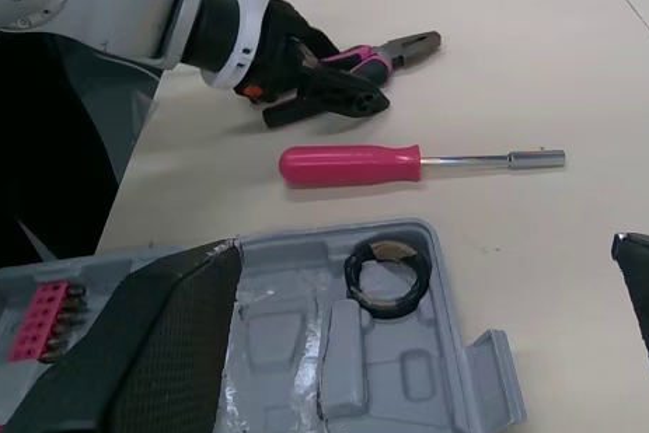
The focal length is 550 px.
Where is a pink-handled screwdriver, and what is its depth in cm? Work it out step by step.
Position in the image: (311, 166)
Edges: (279, 166), (562, 166)
Span in pixels = 562 - 279 = 283 px
True span ≈ 18.0 cm
Depth = focal length * true span / span in pixels = 550 * 18.0 / 283 = 35.0 cm
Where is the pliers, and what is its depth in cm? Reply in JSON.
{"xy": [339, 84], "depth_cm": 38.0}
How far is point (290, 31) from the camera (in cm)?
36.6
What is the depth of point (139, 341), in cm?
6.3
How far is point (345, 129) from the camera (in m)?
0.394
